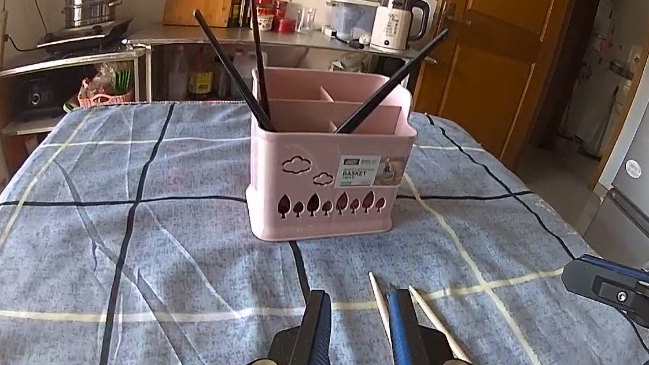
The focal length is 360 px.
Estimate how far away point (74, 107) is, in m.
1.002
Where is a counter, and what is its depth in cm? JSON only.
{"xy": [275, 38], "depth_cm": 123.1}
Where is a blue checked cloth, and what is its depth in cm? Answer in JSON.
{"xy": [107, 266], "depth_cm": 24.7}
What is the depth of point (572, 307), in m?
0.320
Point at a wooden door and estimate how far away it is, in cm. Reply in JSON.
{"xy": [506, 6], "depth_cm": 138.3}
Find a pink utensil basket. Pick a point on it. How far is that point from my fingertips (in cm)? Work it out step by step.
Where the fingertips would meet: at (362, 301), depth ≈ 13.1 cm
Pink utensil basket: at (330, 180), depth ≈ 31.8 cm
Ahead = object depth - fingertip depth = 31.8 - 13.1 = 18.7 cm
Right of the fingertips ≈ -2.9 cm
Down from the fingertips ≈ -6.0 cm
Distance = sqrt(ahead^2 + right^2 + down^2) = sqrt(18.7^2 + (-2.9)^2 + (-6.0)^2) = 19.9 cm
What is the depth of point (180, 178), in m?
0.370
